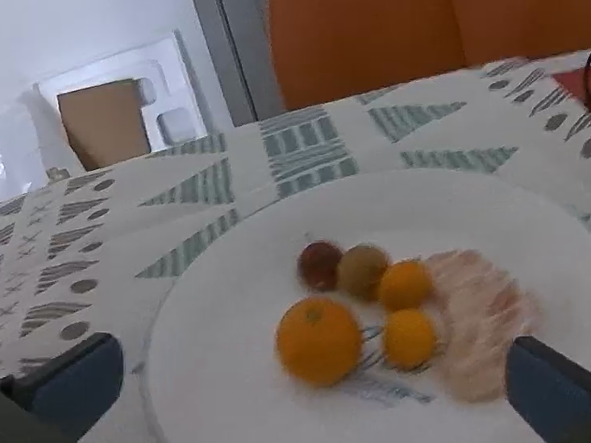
[request] Find a brownish fruit. Give the pixel, then the depth in centimetres. If it isn't there, say 'missing'.
[reply] x=363, y=270, 29.4 centimetres
[request] Locate a reddish fruit and estimate the distance from the camera (centimetres). If it isn't there, say 'missing'.
[reply] x=318, y=264, 31.1 centimetres
[request] Is a white plate visible? Yes or no?
[reply] yes
[request] Give me the width of the large orange, please. If it isn't there, say 'missing'.
[reply] 3.9 centimetres
